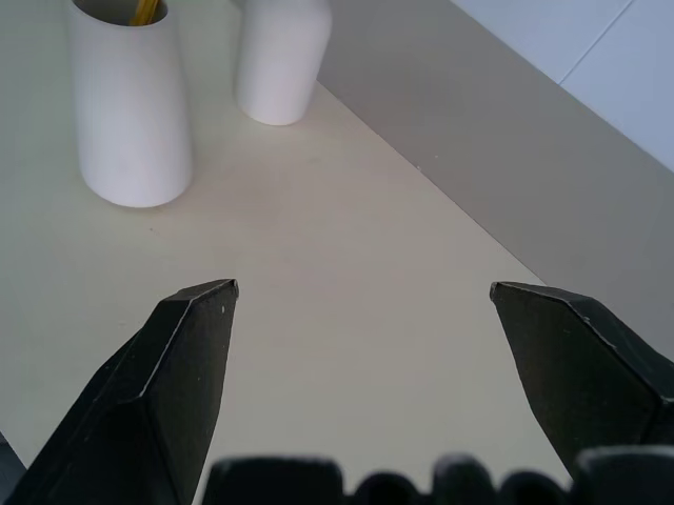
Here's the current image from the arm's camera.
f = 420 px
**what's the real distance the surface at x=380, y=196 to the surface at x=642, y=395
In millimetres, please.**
376

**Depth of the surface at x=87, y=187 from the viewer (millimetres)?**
317

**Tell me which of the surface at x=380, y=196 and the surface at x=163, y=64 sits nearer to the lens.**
surface at x=163, y=64

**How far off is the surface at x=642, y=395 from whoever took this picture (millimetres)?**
60

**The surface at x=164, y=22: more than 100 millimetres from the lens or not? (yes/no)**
Yes

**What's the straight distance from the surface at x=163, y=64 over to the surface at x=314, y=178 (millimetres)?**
190

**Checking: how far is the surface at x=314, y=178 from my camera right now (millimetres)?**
408

